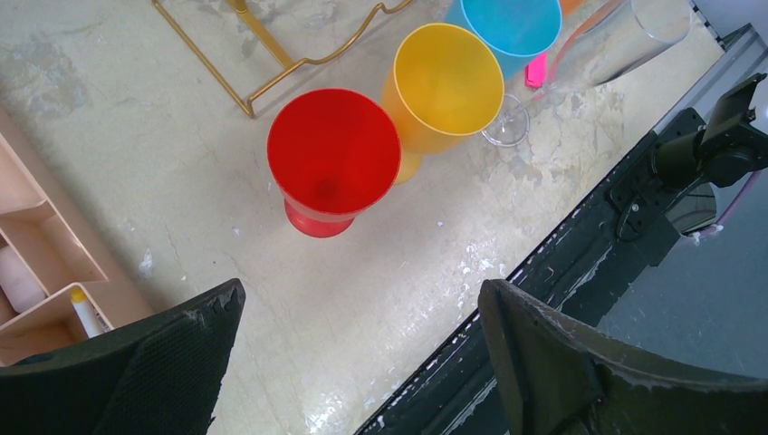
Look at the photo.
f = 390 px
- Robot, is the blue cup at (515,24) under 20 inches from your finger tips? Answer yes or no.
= Yes
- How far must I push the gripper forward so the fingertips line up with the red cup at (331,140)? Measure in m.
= 0.164
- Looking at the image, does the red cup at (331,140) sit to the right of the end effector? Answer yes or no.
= No
